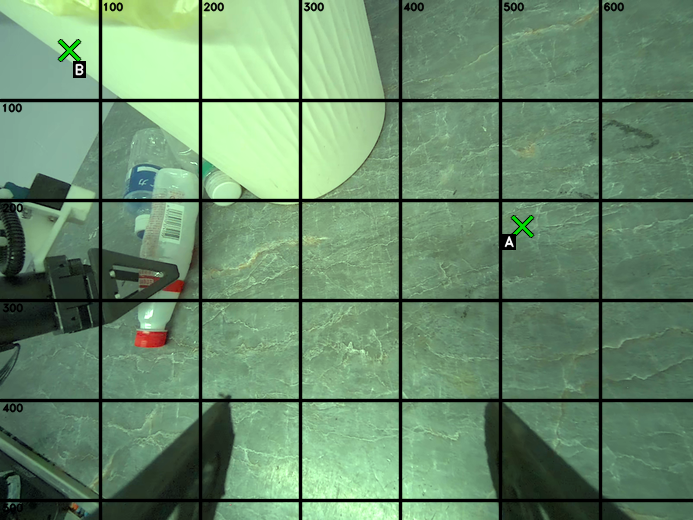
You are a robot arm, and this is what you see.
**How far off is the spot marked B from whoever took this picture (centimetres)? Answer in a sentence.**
It's 18.5 centimetres away.

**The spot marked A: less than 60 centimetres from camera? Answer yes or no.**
Yes

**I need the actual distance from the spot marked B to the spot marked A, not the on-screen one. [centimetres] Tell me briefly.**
Estimated: 35.2 centimetres.

